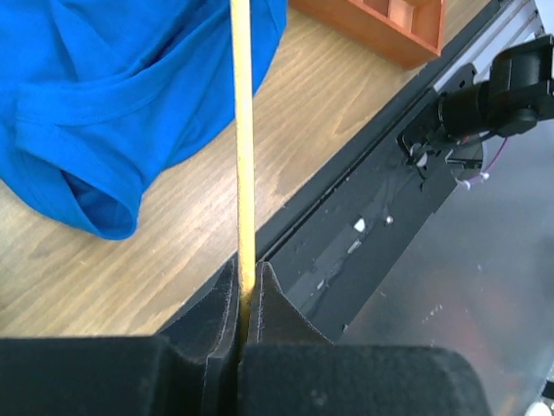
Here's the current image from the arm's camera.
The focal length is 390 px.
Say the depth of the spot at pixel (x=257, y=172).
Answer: Roughly 38.3 cm
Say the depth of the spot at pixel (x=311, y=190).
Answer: Roughly 42.2 cm
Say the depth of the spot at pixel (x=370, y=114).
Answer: Roughly 46.8 cm
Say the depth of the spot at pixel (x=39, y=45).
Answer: Roughly 28.0 cm
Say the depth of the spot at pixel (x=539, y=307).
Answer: Roughly 63.1 cm
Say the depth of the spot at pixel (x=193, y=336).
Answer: Roughly 7.5 cm
